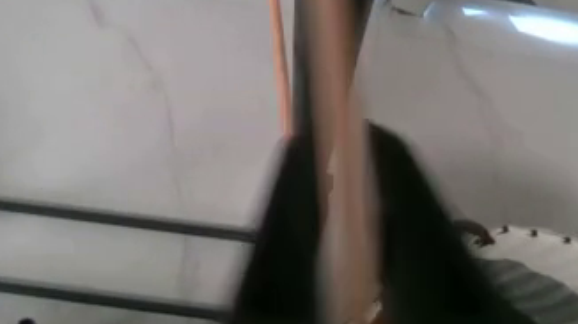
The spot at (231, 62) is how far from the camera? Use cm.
about 116 centimetres

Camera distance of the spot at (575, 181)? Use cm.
about 111 centimetres

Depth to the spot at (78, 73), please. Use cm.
about 114 centimetres

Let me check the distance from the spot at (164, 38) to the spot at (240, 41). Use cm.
about 16 centimetres

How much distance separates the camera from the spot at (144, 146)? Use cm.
about 111 centimetres

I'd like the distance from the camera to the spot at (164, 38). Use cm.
about 117 centimetres

